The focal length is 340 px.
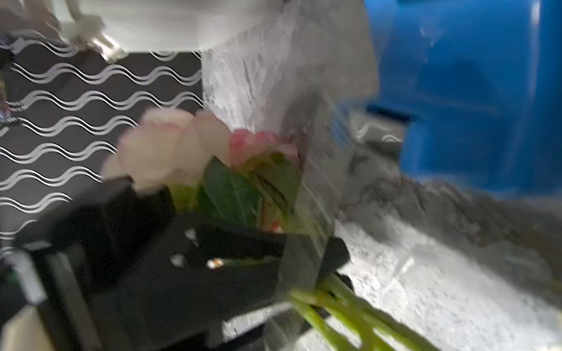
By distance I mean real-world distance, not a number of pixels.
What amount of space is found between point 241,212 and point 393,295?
0.253 feet

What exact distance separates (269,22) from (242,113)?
0.115 metres

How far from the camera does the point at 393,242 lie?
13.9 cm

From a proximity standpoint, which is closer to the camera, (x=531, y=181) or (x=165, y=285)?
(x=531, y=181)

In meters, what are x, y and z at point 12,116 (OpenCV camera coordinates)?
(-0.447, -0.091, 0.565)

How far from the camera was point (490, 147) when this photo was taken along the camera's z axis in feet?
0.223

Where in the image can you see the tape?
(306,260)

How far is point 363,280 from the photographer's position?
161 millimetres

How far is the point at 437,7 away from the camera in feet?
0.237

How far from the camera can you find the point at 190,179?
181mm

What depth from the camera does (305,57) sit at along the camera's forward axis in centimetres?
20.4

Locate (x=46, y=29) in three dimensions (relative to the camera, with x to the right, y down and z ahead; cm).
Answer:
(-14.2, -8.2, 20.7)

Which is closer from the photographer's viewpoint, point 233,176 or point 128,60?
point 233,176

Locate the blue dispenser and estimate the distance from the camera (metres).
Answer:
(542, 51), 0.059 metres

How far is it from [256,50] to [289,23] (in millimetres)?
74

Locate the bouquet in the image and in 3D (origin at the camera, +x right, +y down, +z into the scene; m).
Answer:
(197,152), at (-0.047, -0.012, 0.193)

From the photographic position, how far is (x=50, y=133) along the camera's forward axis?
1.940ft

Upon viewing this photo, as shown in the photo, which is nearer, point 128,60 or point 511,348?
point 511,348

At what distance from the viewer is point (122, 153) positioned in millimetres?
179

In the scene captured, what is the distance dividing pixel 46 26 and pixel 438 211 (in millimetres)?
228
